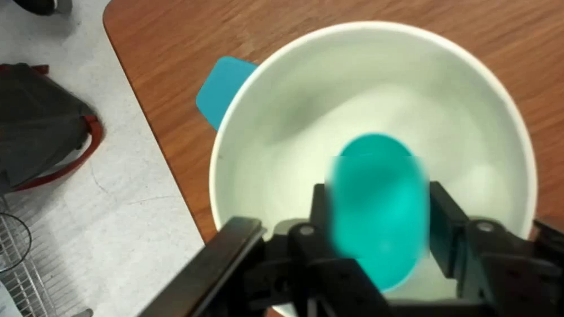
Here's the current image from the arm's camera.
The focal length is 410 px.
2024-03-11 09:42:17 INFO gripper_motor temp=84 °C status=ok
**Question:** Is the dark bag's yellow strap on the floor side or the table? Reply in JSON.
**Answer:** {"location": "floor side", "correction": "the strap is red, not yellow"}

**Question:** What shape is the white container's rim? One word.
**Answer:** Round

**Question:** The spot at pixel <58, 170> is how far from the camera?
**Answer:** 110.1 cm.

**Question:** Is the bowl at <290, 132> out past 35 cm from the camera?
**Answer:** No.

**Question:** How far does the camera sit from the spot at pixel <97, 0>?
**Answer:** 110.6 cm.

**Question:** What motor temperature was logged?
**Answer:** The logged motor temperature was 84 °C.

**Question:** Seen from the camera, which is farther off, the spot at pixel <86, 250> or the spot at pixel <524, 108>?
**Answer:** The spot at pixel <86, 250>.

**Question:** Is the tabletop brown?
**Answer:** Yes, it's brown.

